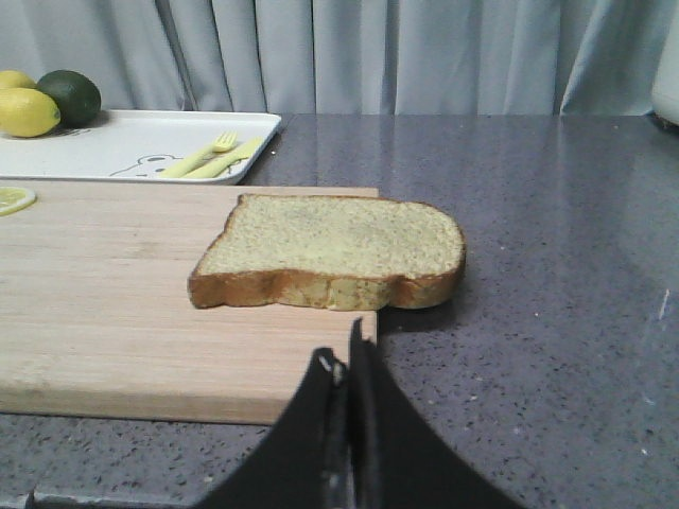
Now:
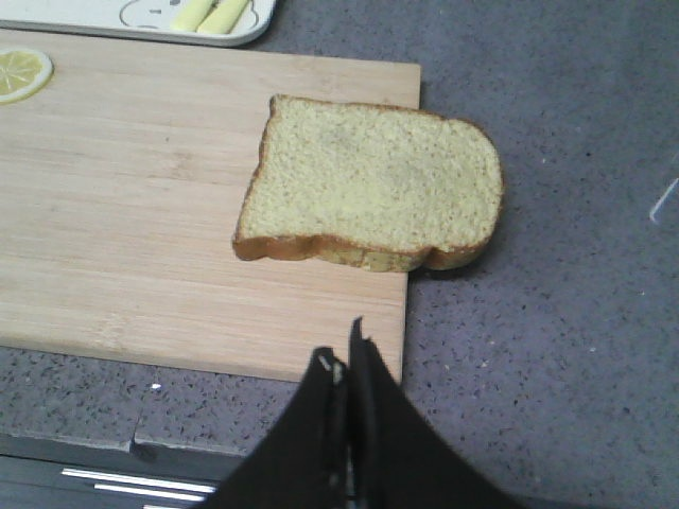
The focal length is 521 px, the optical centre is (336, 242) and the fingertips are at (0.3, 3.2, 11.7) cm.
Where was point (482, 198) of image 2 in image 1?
[443, 246]
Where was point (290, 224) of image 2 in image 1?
[251, 264]
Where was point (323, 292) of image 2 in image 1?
[284, 328]
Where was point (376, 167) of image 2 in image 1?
[338, 228]
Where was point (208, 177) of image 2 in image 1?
[171, 256]
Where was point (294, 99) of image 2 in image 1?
[261, 195]
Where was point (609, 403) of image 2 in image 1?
[627, 426]
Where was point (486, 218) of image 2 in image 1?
[450, 258]
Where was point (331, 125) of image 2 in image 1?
[295, 208]
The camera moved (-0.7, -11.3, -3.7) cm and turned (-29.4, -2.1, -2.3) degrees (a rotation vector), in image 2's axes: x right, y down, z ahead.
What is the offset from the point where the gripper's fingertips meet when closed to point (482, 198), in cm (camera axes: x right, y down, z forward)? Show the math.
Same point in image 1: (443, 246)
Lens distortion: small
Without the rotation = (443, 246) rotated by (29.4, 2.1, 2.3) degrees = (486, -42)
Parallax in y = -42 - 198 = -240 px
Pixels from centre = -42 - 242 = -284 px
Depth = (focal length * move down - pixels from centre * move ahead) / parallax = (521 * (-11.3) - (-284) * (-3.7)) / (-240) = (-5887.3 - 1050.8) / (-240) = -6938.1 / (-240) = 28.9 cm
Right of the camera = (x - centre x) * depth / focal length = (482 - 336) * 28.9 / 521 = 8.1 cm
Down from the camera = (y - centre y) * depth / focal length = (198 - 242) * 28.9 / 521 = -2.4 cm
From the fingertips = (right, down, depth) - fingertips = (8.1, -2.4, 28.9) - (0.3, 3.2, 11.7) = (7.8, -5.6, 17.2) cm
Between the fingers? no
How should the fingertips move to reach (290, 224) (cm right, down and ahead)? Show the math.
Same point in image 1: (251, 264)
Lens distortion: small
Without the rotation = (251, 264) rotated by (29.4, 2.1, 2.3) degrees = (267, -26)
Parallax in y = -26 - 224 = -250 px
Pixels from centre = -26 - 242 = -268 px
Depth = (focal length * move down - pixels from centre * move ahead) / parallax = (521 * (-11.3) - (-268) * (-3.7)) / (-250) = (-5887.3 - 991.6) / (-250) = -6878.9 / (-250) = 27.5 cm
Right of the camera = (x - centre x) * depth / focal length = (290 - 336) * 27.5 / 521 = -2.4 cm
Down from the camera = (y - centre y) * depth / focal length = (224 - 242) * 27.5 / 521 = -1.0 cm
From the fingertips = (right, down, depth) - fingertips = (-2.4, -1.0, 27.5) - (0.3, 3.2, 11.7) = (-2.7, -4.2, 15.8) cm
Between the fingers? no
